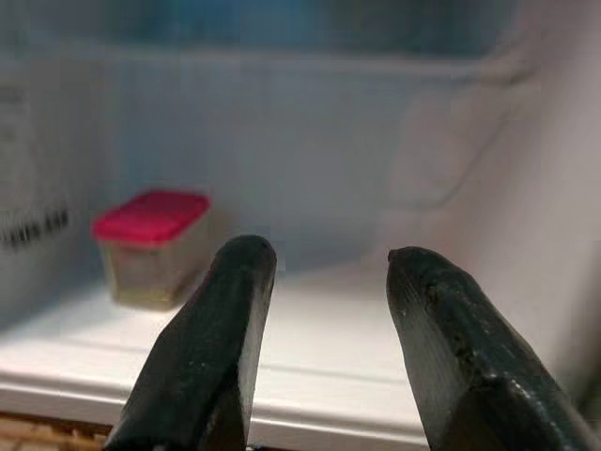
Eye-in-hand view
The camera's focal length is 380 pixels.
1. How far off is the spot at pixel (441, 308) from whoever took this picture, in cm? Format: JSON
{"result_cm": 6.7}
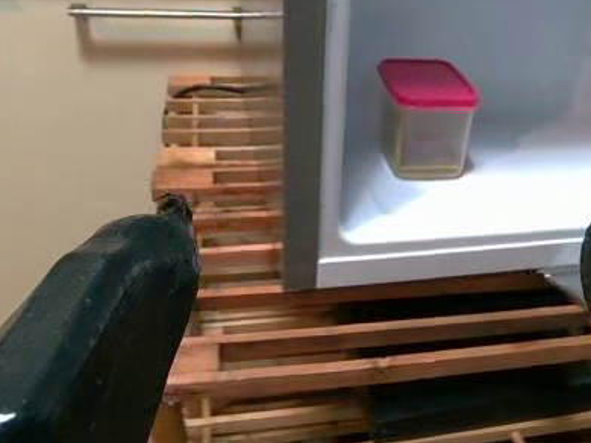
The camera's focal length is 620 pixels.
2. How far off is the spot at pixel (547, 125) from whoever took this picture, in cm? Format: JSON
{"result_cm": 55.6}
